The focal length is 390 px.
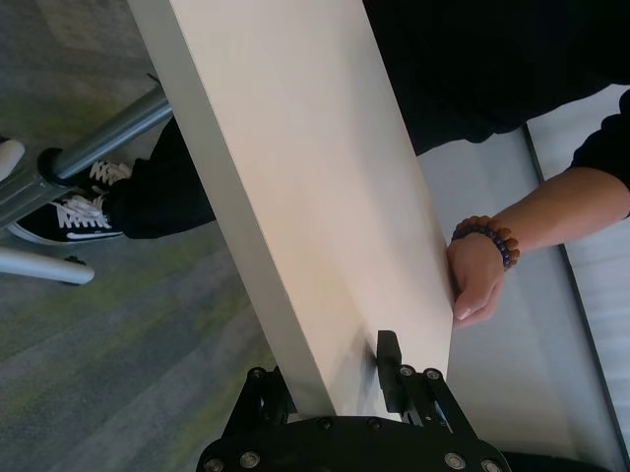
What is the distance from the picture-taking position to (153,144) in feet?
4.03

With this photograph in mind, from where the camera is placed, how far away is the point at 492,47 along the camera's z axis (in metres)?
0.48

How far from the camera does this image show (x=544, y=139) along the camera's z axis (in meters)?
1.02

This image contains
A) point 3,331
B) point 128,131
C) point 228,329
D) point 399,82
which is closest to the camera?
point 128,131

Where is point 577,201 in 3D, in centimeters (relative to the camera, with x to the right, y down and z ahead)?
(31.6, -4.5, 46.4)

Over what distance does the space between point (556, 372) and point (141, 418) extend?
1214 millimetres

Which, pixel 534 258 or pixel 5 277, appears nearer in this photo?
pixel 5 277

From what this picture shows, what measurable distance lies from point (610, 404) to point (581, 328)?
9.89 inches

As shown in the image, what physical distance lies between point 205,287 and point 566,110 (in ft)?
3.75

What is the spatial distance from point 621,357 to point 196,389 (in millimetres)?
1222

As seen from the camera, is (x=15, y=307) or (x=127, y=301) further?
(x=127, y=301)

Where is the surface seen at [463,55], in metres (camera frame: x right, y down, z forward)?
(0.192, -0.237, 0.499)

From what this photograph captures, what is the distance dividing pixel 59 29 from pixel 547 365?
1.74 metres

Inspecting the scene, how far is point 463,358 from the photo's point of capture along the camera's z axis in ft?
4.34

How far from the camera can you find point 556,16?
437mm

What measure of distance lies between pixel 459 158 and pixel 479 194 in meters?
0.12

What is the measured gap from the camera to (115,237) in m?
1.03

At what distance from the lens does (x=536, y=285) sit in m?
1.16

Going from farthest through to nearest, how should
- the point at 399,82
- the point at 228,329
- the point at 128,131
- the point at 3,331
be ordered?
1. the point at 228,329
2. the point at 3,331
3. the point at 399,82
4. the point at 128,131

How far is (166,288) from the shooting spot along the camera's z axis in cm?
112.6

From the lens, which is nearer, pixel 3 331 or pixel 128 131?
pixel 128 131

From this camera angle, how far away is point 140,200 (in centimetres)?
83.6

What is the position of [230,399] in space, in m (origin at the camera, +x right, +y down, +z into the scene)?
(-0.265, 0.509, 1.217)
